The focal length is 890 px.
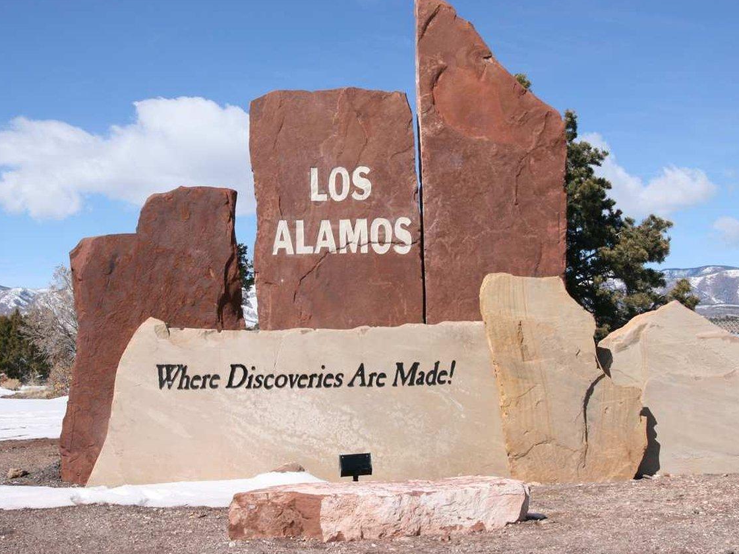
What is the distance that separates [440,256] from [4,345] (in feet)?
62.1

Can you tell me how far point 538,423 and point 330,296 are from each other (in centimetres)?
242

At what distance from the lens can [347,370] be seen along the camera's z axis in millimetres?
8412

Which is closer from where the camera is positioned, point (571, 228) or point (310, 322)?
point (310, 322)

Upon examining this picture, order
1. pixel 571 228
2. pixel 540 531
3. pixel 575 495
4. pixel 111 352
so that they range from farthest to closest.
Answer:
pixel 571 228, pixel 111 352, pixel 575 495, pixel 540 531

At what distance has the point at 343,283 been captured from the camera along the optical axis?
9007 millimetres

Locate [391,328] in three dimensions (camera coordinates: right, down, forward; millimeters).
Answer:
(209, 493, 8519)

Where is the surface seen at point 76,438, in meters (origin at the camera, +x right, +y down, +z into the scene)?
(-2.89, 1.59, 8.72)

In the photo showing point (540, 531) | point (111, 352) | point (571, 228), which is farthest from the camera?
point (571, 228)

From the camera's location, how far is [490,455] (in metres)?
8.24

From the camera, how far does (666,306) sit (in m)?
8.92

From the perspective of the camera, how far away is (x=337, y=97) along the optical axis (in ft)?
30.2

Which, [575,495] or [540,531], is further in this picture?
[575,495]

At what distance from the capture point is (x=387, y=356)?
8461mm

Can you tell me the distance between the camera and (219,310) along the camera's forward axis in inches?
352

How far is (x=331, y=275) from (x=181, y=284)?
4.92ft

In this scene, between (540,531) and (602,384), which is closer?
(540,531)

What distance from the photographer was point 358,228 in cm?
907

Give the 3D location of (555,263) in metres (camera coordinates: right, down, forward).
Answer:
(1.87, -0.14, 8.96)

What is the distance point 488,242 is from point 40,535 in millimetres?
4926

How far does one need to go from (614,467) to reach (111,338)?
4.94 metres

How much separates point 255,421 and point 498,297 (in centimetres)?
258

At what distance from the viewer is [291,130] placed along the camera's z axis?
9.17 m
